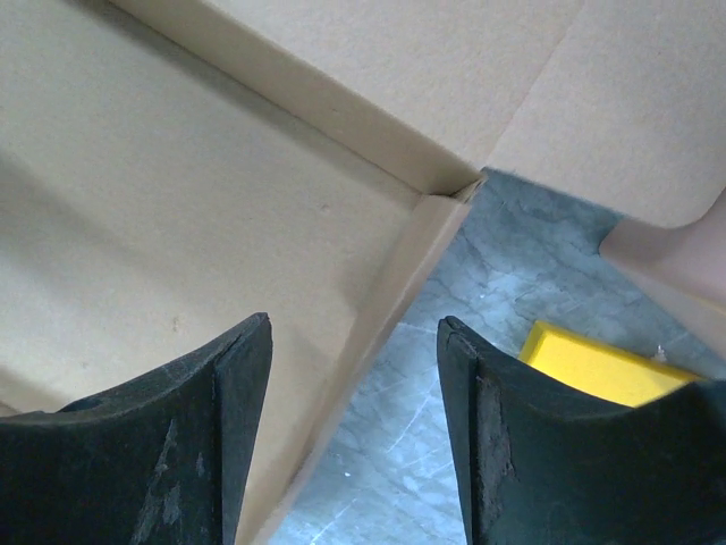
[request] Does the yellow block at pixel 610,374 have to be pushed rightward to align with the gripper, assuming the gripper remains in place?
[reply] No
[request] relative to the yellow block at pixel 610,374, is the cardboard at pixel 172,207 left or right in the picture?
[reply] Left
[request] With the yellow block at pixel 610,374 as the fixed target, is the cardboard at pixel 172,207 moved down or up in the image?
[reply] Down
